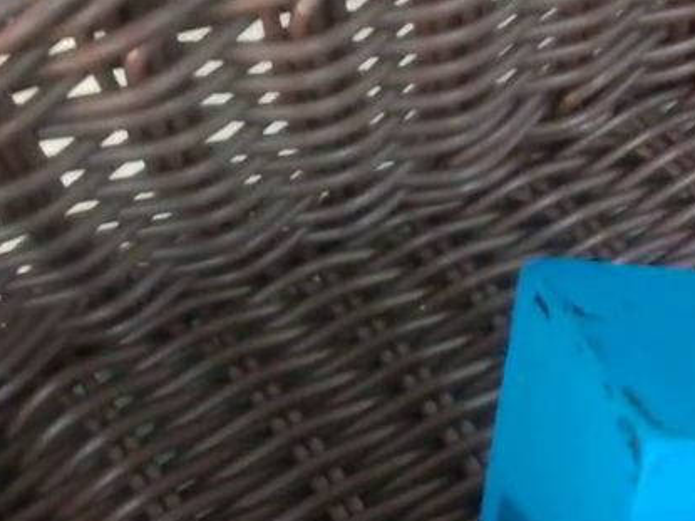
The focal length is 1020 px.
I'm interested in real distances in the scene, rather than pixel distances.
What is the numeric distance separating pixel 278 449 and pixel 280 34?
0.063 metres

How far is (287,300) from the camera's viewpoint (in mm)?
168

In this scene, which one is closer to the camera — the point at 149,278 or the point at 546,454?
the point at 546,454

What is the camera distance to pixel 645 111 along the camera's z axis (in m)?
0.191

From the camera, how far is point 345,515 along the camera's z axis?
0.516 feet

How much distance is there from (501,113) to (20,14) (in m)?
0.084

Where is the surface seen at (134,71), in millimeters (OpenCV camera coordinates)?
(-27, -24, 134)

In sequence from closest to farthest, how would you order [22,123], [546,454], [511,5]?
[546,454] → [22,123] → [511,5]

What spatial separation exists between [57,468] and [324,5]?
0.079 metres

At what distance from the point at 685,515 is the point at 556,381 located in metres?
0.022

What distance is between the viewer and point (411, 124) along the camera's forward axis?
0.168 meters

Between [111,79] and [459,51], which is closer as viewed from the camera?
[111,79]

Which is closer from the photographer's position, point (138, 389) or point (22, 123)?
point (22, 123)

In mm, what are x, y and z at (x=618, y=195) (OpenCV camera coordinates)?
(48, -11, 185)

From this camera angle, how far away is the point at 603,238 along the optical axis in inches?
7.18

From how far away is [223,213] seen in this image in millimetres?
162

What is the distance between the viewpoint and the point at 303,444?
161 mm

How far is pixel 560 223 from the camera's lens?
0.598 feet

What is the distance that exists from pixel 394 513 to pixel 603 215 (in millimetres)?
66

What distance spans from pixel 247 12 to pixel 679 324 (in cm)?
6.8

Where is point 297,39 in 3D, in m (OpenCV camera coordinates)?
(-0.007, -0.030, 0.143)

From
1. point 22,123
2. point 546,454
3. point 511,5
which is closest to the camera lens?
point 546,454

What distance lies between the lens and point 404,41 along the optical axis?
0.154 metres
